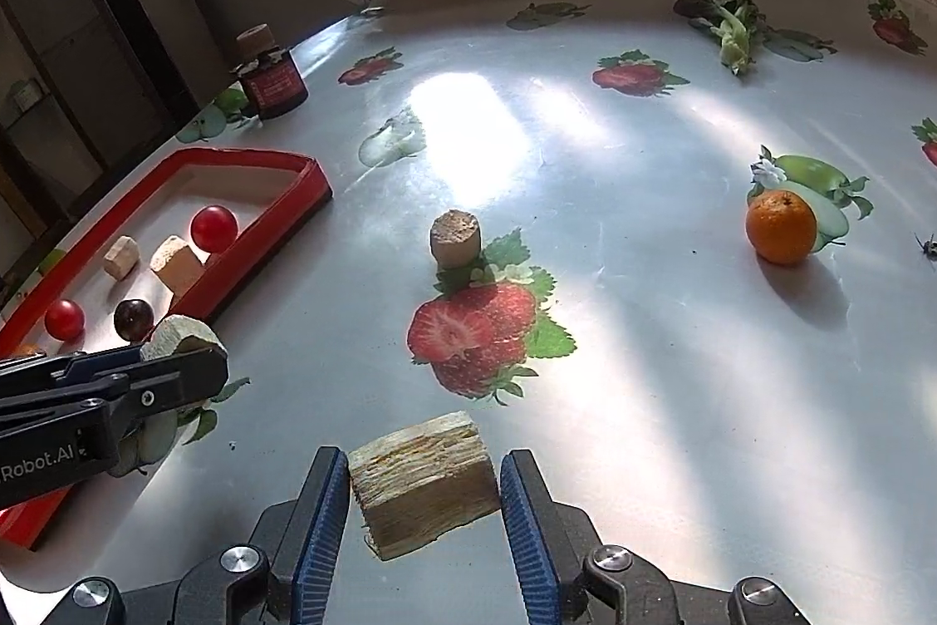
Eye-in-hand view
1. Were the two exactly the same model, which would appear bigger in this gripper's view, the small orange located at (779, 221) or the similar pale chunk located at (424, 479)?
the similar pale chunk
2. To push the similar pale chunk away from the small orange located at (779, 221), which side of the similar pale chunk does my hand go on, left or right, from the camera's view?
right
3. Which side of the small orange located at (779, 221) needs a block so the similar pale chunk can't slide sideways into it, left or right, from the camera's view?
left
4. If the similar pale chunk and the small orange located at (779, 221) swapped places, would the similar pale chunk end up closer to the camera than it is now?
no
